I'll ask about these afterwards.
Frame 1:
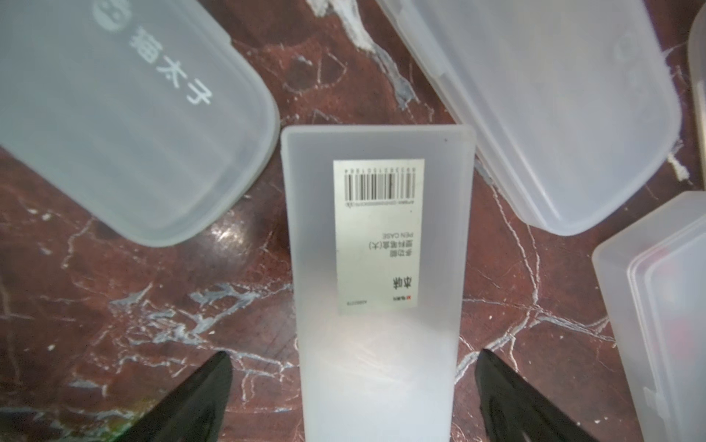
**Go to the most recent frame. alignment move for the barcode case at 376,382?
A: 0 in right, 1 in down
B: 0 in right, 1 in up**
A

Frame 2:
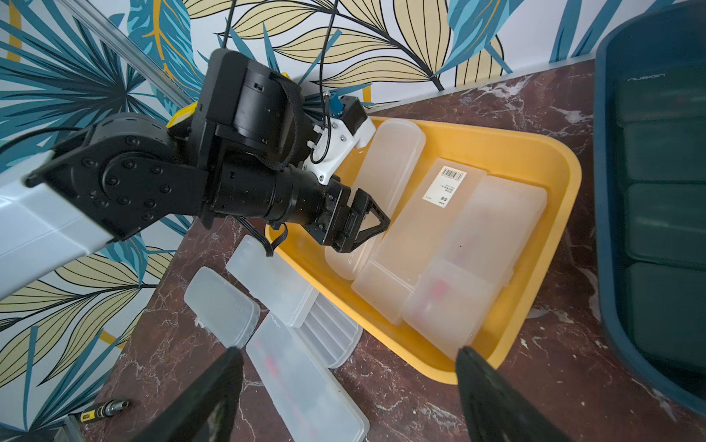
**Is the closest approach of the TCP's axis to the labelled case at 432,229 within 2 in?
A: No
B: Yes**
A

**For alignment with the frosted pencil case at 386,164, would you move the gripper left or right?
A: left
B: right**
B

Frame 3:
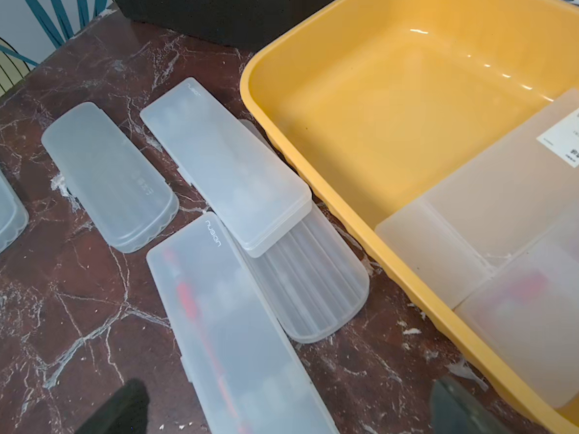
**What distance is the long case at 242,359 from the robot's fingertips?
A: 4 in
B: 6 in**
B

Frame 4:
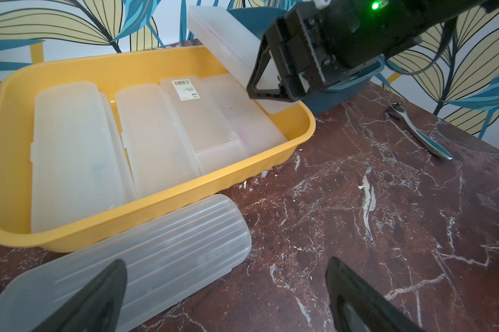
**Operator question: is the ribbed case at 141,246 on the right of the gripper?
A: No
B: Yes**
A

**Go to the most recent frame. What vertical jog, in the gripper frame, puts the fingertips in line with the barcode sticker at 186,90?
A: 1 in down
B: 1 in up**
B

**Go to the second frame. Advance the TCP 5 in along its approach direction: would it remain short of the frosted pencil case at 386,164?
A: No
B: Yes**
B

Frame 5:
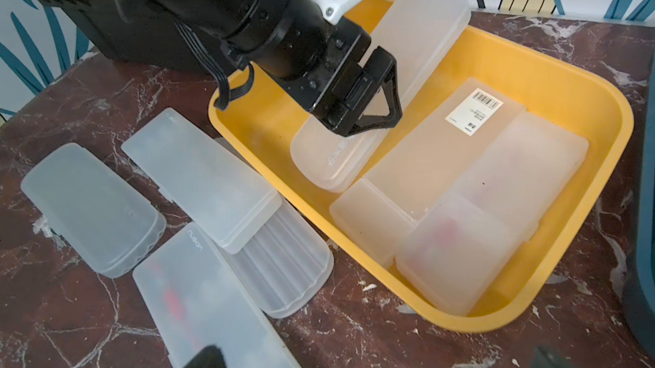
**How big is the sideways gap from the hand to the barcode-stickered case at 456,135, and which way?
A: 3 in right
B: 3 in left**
A

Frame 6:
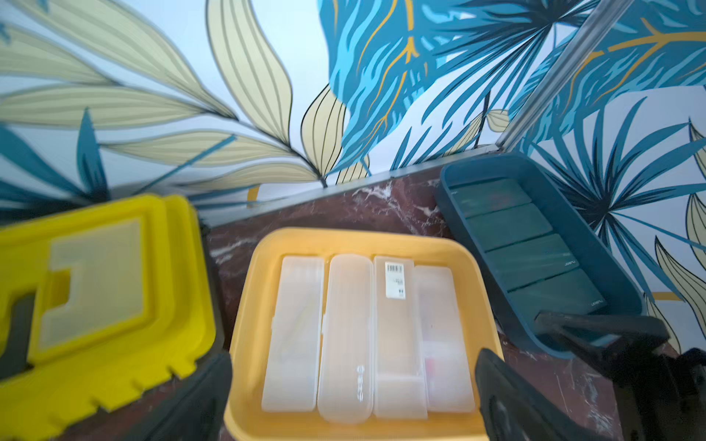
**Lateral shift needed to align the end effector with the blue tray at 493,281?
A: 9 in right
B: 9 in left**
A

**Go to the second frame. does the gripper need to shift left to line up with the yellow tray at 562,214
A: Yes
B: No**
B

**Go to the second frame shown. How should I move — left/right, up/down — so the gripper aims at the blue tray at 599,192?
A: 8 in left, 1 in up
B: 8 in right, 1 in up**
B

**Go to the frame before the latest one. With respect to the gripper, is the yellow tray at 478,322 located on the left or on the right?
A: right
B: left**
A

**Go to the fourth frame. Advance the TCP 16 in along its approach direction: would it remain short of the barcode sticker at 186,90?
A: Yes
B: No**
B

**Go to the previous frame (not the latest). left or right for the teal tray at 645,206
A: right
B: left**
A

